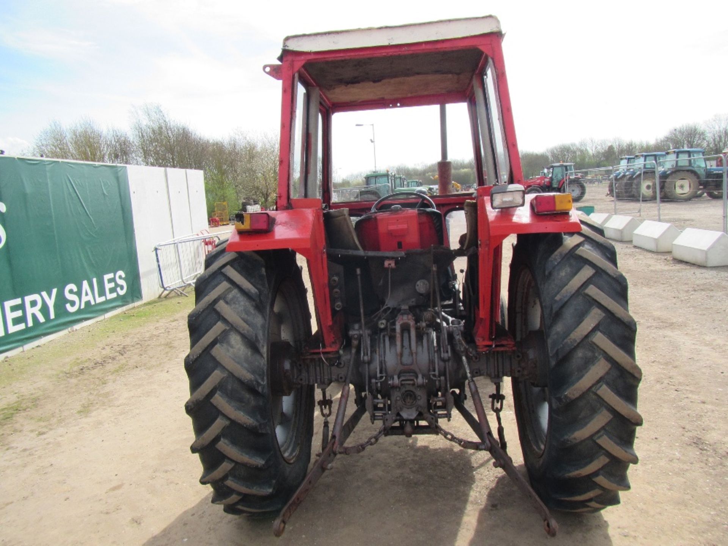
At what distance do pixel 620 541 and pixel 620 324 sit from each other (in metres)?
1.07

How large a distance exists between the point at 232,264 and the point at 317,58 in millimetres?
1330

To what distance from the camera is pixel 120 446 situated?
13.9ft

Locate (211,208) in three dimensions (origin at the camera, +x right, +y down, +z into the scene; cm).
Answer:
(-1114, -469, 3847)

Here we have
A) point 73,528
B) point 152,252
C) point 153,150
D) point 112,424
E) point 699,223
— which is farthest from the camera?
point 153,150

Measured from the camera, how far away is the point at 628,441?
238 centimetres

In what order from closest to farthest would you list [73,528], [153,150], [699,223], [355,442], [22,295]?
[73,528]
[355,442]
[22,295]
[699,223]
[153,150]

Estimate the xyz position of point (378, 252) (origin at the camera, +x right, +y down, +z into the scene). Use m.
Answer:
(0.09, -0.12, 3.11)

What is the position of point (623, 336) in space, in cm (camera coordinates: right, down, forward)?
(117, 29, 238)

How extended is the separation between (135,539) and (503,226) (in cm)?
260

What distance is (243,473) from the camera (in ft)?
8.34

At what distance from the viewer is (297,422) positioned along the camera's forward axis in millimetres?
3303

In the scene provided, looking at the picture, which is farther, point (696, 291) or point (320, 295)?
point (696, 291)

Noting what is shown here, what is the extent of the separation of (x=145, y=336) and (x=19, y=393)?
2.21 m

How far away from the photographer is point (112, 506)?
10.8ft

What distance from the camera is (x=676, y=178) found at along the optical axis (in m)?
22.6

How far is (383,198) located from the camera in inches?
159

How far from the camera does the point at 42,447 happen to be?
4363mm

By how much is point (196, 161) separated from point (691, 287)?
37429mm

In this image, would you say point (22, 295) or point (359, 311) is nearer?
point (359, 311)

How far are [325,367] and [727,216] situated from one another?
10.9 metres

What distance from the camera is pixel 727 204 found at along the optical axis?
10.6 meters
